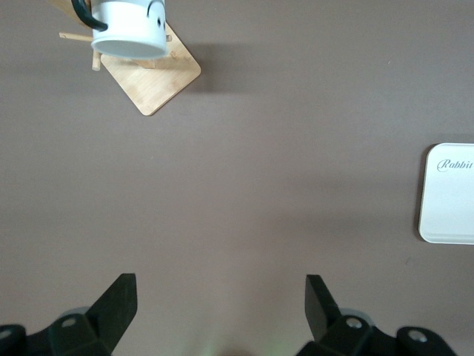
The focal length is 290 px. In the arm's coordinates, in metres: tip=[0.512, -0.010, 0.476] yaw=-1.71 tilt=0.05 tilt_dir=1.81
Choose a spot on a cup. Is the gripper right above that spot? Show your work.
Cup: pixel (127, 27)
Spot straight below the gripper: (244, 186)
Offset right in the image ≈ -0.123 m
Offset up in the image ≈ 0.224 m
Image right, in the arm's axes = (cos(yaw), sin(yaw)) = (cos(-1.71), sin(-1.71)) = (-0.139, -0.990)
Image up, in the arm's axes = (-sin(yaw), cos(yaw)) = (0.990, -0.139)
Move = offset right × image right + offset up × image up = -0.123 × (-0.139, -0.990) + 0.224 × (0.990, -0.139) = (0.239, 0.091) m
Goal = tip + move = (0.512, -0.010) + (0.239, 0.091) = (0.751, 0.081) m
Length of the move = √(0.239² + 0.091²) = 0.256 m
Lined up (within 0.02 m)? 0.256 ≥ 0.02, so no
